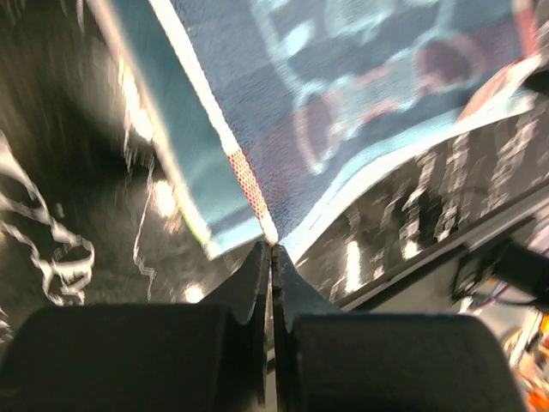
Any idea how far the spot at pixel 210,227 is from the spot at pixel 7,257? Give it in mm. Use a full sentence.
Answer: Measured point to point, the spot at pixel 210,227 and the spot at pixel 7,257 are 101 mm apart.
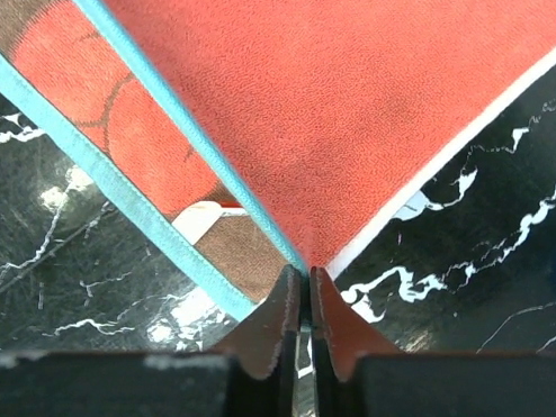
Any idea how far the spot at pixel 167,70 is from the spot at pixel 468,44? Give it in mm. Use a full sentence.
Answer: Measured point to point, the spot at pixel 167,70 and the spot at pixel 468,44 are 141 mm apart.
